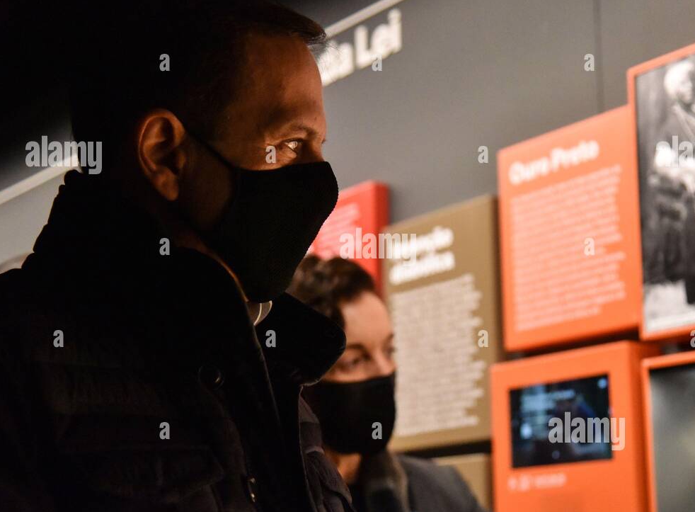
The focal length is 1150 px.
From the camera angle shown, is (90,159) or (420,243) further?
(420,243)

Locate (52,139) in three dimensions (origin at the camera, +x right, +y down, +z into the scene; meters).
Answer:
(-0.55, -0.22, 2.17)

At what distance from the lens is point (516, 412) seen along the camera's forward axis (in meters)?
3.00

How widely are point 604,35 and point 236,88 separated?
1.83 metres

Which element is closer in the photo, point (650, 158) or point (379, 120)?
point (650, 158)

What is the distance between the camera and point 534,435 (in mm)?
2952

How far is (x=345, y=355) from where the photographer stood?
2952 millimetres

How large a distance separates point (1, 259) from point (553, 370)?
1.43m

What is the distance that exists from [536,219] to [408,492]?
81 centimetres

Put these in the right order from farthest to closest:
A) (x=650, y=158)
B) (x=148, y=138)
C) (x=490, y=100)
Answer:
(x=490, y=100)
(x=650, y=158)
(x=148, y=138)

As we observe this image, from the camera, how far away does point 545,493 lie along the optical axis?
2.87 meters

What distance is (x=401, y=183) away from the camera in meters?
3.43

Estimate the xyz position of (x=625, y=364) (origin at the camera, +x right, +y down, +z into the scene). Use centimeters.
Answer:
(66, 26, 269)

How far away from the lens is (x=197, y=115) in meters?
1.31

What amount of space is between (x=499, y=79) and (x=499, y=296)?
593 mm

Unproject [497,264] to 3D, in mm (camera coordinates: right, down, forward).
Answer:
(415, 23, 3164)

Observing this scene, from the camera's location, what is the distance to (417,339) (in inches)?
130

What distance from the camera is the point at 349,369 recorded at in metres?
2.92

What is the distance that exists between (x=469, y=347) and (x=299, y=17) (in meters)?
1.98

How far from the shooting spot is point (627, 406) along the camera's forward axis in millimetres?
2678

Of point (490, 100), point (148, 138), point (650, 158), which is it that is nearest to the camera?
point (148, 138)

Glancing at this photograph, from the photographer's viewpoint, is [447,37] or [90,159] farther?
[447,37]

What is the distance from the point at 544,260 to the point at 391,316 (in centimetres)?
59
